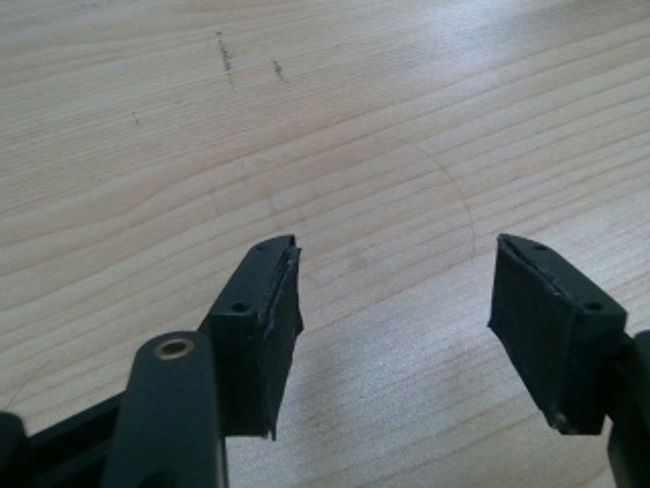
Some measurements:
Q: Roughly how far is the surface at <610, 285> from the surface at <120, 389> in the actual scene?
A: 15.3 cm
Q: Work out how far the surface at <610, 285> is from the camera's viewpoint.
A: 13.2 cm
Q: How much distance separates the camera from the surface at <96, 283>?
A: 15.4 cm
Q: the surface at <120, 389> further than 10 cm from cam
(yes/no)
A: Yes
